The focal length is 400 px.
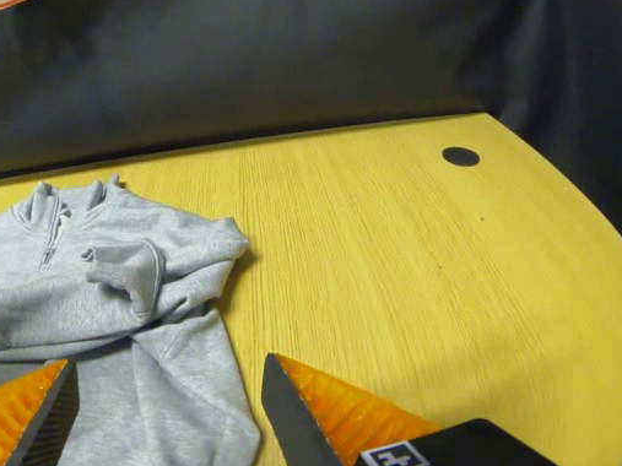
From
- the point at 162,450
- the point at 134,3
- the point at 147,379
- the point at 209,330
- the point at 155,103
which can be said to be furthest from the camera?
the point at 155,103

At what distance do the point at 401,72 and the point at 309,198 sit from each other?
0.971 feet

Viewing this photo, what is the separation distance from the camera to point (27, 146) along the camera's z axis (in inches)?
20.41

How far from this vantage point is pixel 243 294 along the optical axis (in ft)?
1.190

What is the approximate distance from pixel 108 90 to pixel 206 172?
0.687 feet

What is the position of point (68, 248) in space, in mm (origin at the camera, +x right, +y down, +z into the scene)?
(-283, 25, 403)

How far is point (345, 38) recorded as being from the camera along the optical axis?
1.720 feet

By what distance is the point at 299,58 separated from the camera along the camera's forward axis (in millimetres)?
532

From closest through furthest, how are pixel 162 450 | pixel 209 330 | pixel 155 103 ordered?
1. pixel 162 450
2. pixel 209 330
3. pixel 155 103

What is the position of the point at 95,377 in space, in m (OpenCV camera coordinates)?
(-0.165, 0.142, 0.271)

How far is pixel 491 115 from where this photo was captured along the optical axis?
672 mm

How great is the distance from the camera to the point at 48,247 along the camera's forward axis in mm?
405

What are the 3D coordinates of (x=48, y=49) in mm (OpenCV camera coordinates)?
(-359, -309, 420)

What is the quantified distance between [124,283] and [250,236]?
189mm

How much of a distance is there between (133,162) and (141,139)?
5.1cm

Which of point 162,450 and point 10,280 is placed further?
point 10,280

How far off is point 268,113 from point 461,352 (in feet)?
1.530

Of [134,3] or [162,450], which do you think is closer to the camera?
[162,450]

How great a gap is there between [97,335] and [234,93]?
17.30 inches

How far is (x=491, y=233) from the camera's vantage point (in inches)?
16.46

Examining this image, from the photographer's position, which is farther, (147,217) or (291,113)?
(291,113)

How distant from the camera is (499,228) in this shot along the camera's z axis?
424mm

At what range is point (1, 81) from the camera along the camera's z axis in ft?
1.394
